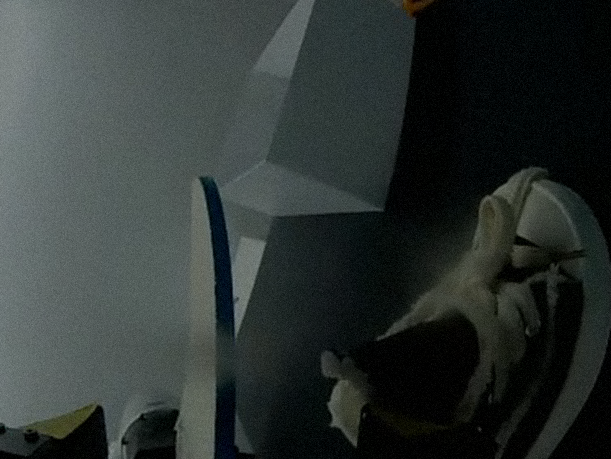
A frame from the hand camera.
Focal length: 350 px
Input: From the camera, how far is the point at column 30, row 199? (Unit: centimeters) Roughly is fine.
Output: 115
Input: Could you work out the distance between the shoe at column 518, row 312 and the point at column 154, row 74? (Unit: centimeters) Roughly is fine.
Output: 158
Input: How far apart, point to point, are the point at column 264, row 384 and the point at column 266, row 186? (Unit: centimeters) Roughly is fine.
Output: 31
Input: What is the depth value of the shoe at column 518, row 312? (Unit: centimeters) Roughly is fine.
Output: 13
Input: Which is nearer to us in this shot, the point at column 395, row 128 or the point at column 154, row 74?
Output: point at column 395, row 128
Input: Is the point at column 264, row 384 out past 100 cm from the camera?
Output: No
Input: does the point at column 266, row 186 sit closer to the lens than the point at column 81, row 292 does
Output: Yes
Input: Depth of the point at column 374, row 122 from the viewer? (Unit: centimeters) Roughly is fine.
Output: 37
